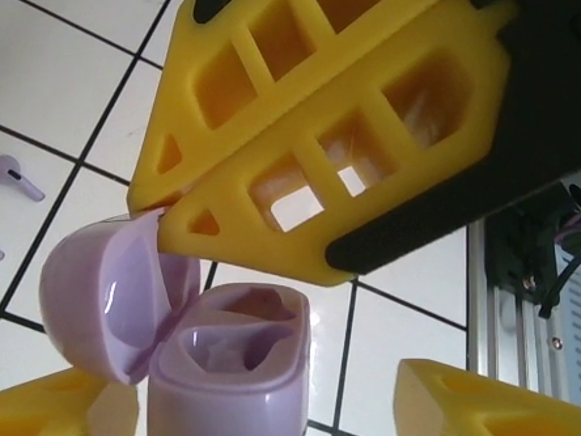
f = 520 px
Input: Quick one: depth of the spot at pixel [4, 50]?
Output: Roughly 31.4 cm
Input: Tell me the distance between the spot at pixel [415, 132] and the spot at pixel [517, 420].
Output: Roughly 4.1 cm
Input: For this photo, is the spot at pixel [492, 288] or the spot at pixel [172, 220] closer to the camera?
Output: The spot at pixel [172, 220]
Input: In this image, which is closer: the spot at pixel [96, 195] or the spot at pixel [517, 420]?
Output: The spot at pixel [517, 420]
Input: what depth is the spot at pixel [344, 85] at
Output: Roughly 7.0 cm
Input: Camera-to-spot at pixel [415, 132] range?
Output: Roughly 7.6 cm
